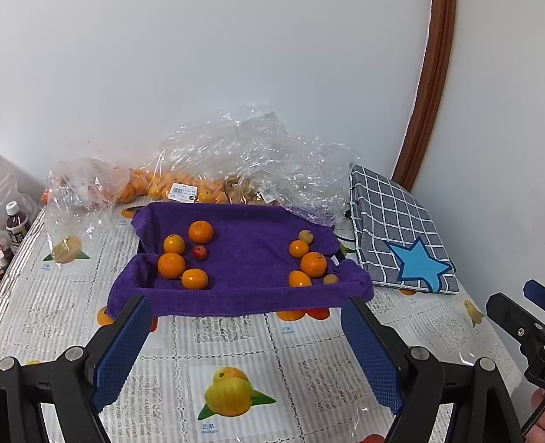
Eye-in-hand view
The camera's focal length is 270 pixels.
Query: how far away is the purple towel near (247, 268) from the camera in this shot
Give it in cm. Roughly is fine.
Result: About 42cm
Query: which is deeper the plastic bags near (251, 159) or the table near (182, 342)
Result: The plastic bags
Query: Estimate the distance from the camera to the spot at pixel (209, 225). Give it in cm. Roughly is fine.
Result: About 44cm
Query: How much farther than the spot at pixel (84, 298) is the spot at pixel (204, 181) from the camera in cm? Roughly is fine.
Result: About 25cm
